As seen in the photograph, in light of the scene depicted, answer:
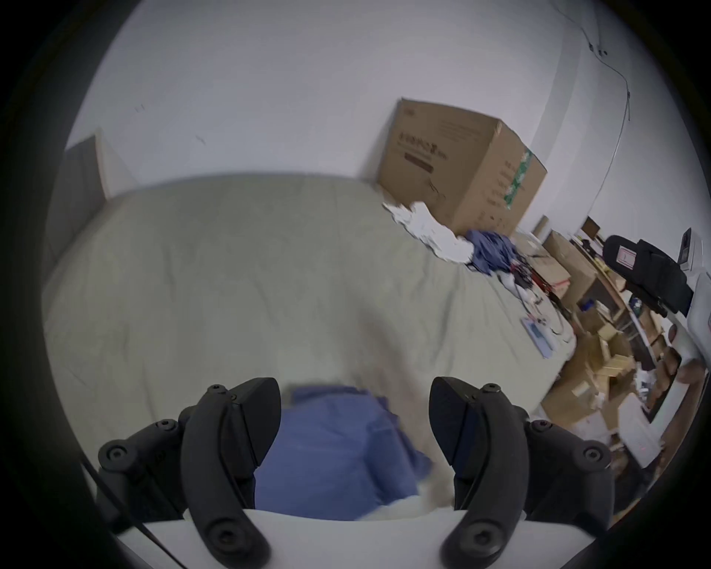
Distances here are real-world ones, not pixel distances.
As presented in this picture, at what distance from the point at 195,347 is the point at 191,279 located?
15.6 centimetres

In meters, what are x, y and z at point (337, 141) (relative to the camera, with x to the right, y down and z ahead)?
(-0.092, -0.701, 0.866)

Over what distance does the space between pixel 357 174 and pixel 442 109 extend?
1.872 ft

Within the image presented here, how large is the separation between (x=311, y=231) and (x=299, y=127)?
61.9 centimetres

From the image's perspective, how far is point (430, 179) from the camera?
73.5 cm

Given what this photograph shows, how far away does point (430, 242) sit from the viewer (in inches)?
25.56

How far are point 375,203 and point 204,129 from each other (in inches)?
32.88

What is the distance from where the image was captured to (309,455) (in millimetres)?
196

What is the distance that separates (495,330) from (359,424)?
0.414 m

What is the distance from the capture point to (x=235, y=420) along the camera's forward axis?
60mm

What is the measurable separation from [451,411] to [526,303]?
75.5 centimetres

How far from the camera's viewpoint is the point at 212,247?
1.341 ft

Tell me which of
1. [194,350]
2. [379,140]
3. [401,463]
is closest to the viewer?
[401,463]

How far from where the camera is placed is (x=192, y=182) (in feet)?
2.112

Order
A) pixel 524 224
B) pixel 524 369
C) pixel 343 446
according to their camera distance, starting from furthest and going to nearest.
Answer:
pixel 524 224 > pixel 524 369 > pixel 343 446

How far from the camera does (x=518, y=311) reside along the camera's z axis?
0.542 meters

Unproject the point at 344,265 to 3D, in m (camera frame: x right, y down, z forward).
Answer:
(-0.025, -0.044, 0.474)

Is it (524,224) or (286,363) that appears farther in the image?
(524,224)

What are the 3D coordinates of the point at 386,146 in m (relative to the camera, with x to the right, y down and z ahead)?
(0.163, -0.745, 0.960)

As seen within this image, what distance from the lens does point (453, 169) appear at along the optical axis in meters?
0.625

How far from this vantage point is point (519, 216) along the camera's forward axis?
78.8cm

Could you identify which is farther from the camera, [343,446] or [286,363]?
[286,363]
